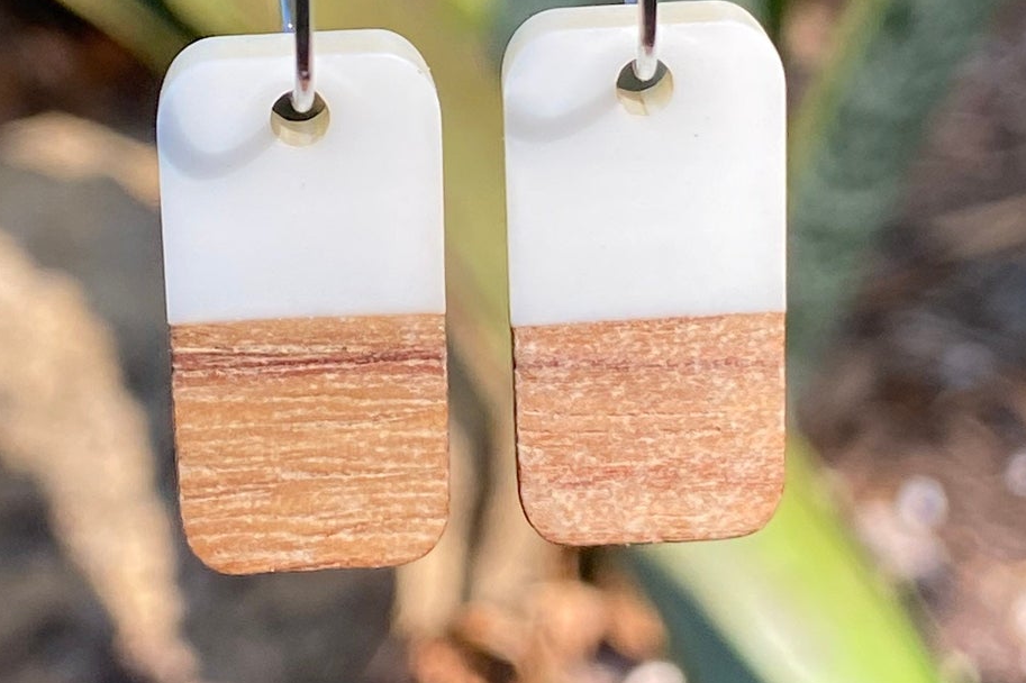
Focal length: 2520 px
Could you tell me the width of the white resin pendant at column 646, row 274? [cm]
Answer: 1.2 cm
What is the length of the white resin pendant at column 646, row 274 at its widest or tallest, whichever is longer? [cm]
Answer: 2.3 cm
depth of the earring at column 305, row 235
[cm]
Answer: 10.8 cm
